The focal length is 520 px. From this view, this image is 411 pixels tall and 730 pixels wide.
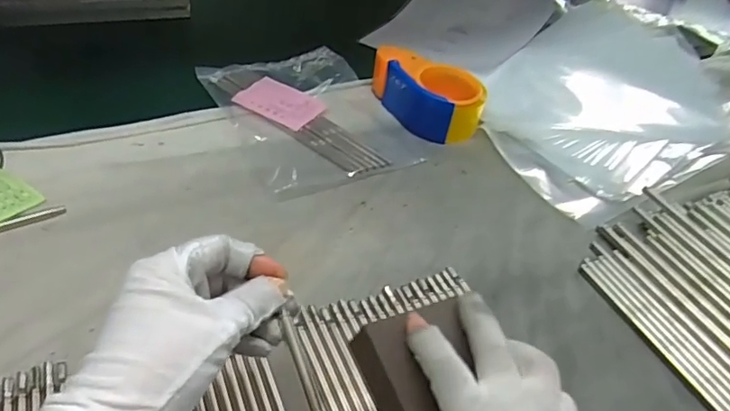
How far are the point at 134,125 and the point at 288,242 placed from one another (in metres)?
0.247

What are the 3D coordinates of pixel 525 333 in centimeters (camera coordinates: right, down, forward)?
(13.0, 10.3, 42.1)

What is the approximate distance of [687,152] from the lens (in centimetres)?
64.5

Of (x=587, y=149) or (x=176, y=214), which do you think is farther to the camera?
(x=587, y=149)

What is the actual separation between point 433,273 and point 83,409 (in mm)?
306

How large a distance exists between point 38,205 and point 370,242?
0.301 metres

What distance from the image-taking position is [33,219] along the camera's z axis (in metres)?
0.453

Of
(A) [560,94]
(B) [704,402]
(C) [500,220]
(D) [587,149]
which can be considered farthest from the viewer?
(A) [560,94]

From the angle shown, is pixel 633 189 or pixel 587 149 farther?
pixel 587 149

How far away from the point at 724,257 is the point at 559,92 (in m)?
0.365

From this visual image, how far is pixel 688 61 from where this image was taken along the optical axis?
75.2 centimetres

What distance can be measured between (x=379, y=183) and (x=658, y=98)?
1.502 feet

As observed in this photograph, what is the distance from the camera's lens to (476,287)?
17.54 inches

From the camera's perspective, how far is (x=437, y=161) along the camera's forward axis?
576 mm

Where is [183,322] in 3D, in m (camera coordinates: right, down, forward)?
(-0.079, 0.051, 0.227)

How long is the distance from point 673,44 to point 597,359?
59.5 cm

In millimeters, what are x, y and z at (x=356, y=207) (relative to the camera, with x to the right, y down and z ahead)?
(-8, 2, 510)

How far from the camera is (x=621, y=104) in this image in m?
0.749

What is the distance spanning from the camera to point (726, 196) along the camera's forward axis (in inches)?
21.45

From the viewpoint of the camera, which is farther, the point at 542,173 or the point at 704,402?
the point at 542,173

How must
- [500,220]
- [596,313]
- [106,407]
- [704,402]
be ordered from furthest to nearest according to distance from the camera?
[500,220]
[596,313]
[704,402]
[106,407]

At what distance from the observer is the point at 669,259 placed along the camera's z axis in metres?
0.488

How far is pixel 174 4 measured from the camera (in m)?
0.788
